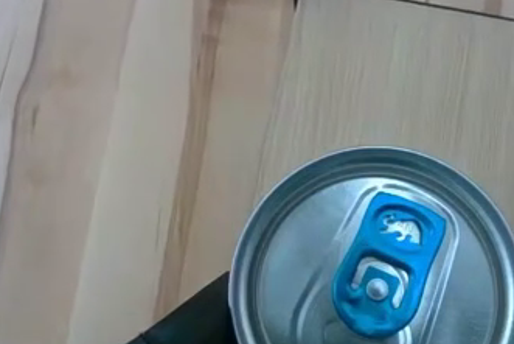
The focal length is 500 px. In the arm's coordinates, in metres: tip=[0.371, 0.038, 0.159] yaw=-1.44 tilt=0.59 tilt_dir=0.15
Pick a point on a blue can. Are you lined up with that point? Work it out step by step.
Blue can: at (376, 293)
Where the gripper would land: (369, 294)
Gap right in the picture ≈ 0.000 m
Gap up in the picture ≈ -0.002 m
Picture right, in the arm's axes = (cos(yaw), sin(yaw)) = (cos(-1.44), sin(-1.44)) = (0.130, -0.991)
Picture up, in the arm's axes = (-sin(yaw), cos(yaw)) = (0.991, 0.130)
Move = gap right * picture right + gap up * picture up = 0.000 * (0.130, -0.991) + (-0.002) * (0.991, 0.130) = (-0.002, 0.000) m
New position = tip + move = (0.371, 0.038) + (-0.002, 0.000) = (0.369, 0.038) m
Length of the move = sqrt((-0.002)^2 + 0.000^2) = 0.002 m
Lined up (within 0.02 m)? 0.002 < 0.02, so yes
